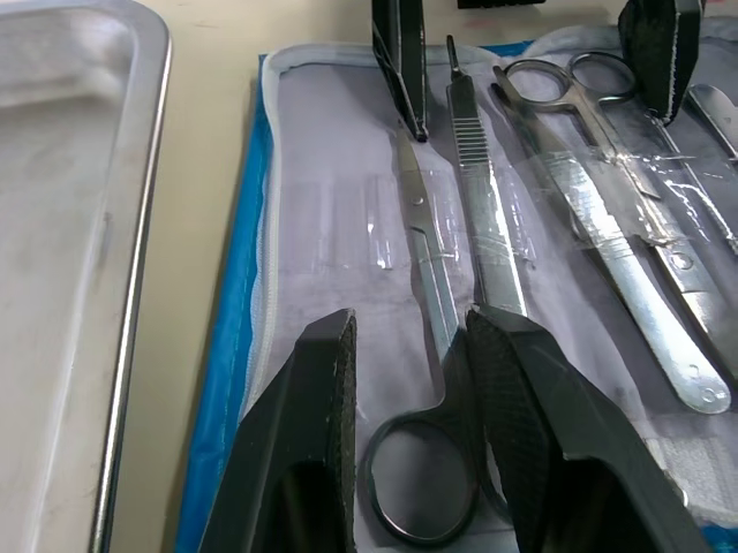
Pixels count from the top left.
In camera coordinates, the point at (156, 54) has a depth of 14 centimetres.
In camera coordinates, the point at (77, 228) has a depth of 14 centimetres.
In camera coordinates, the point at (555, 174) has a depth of 13 centimetres.
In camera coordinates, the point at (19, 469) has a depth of 10 centimetres.
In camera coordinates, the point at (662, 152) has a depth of 13 centimetres.
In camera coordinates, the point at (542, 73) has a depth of 16 centimetres.
